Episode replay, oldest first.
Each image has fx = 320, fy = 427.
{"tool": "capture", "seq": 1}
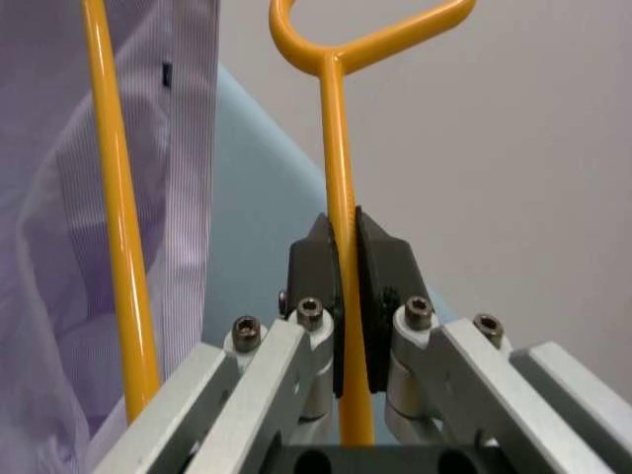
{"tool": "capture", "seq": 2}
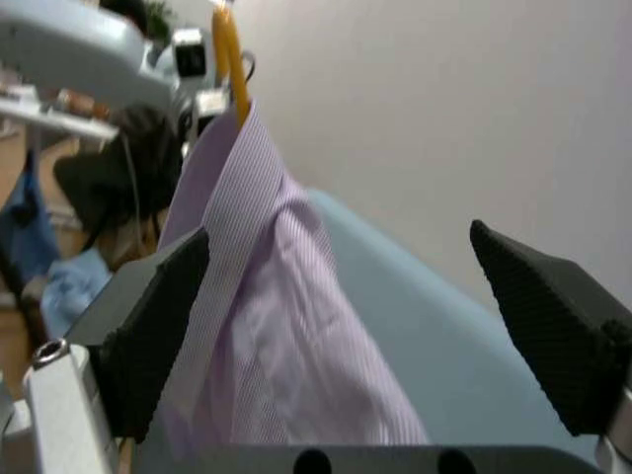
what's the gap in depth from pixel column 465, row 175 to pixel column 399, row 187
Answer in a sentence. That's about 23 cm.
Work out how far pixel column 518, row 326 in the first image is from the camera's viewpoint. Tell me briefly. Around 63 cm.
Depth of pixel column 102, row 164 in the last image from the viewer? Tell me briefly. Around 155 cm.
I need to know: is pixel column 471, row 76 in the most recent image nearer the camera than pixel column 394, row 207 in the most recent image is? yes
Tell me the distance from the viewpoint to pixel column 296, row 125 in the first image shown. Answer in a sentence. Its depth is about 74 cm.
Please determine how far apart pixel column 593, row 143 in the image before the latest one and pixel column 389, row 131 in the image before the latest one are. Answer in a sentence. It comes to 39 cm.
